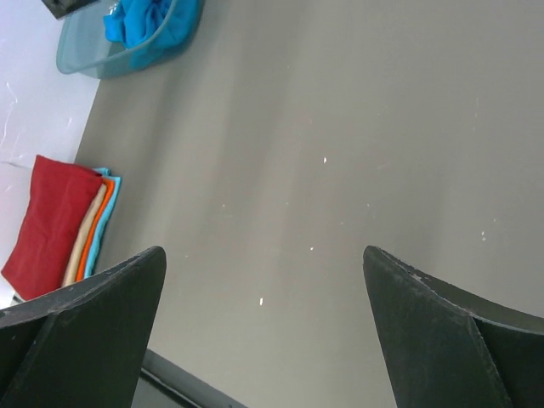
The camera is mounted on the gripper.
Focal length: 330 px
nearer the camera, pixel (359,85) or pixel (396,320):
pixel (396,320)
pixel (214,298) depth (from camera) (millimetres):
439
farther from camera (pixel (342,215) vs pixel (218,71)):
pixel (218,71)
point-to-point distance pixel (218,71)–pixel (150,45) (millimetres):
135
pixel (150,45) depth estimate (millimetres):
563
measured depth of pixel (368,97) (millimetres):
390
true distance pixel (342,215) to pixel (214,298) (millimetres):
201
